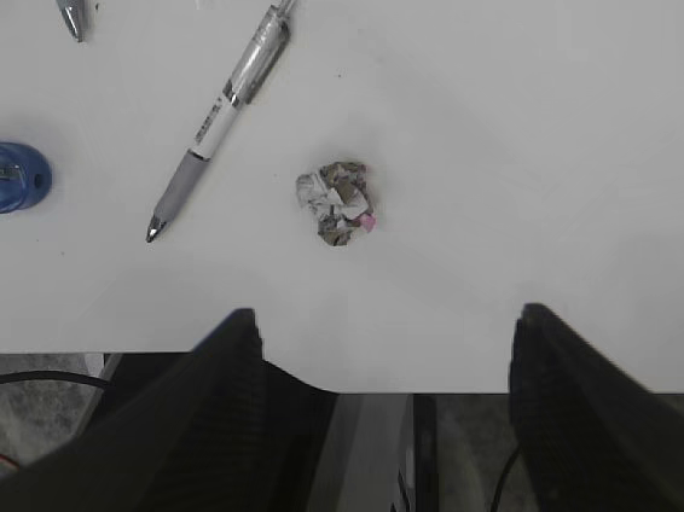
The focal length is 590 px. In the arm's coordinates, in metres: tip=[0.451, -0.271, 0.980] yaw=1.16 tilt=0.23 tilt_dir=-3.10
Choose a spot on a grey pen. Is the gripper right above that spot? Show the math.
Grey pen: at (270, 40)
Going straight down, the gripper lands at: (412, 166)
Gap right in the image ≈ -0.071 m
Gap up in the image ≈ 0.063 m
Image right, in the arm's axes = (cos(yaw), sin(yaw)) = (cos(1.16), sin(1.16)) = (0.399, 0.917)
Image up, in the arm's axes = (-sin(yaw), cos(yaw)) = (-0.917, 0.399)
Move = gap right × image right + gap up × image up = -0.071 × (0.399, 0.917) + 0.063 × (-0.917, 0.399) = (-0.086, -0.040) m
New position = tip + move = (0.451, -0.271) + (-0.086, -0.040) = (0.365, -0.311) m
Distance to move = √((-0.086)² + (-0.040)²) = 0.095 m
Lined up (within 0.02 m)? 0.095 ≥ 0.02, so no
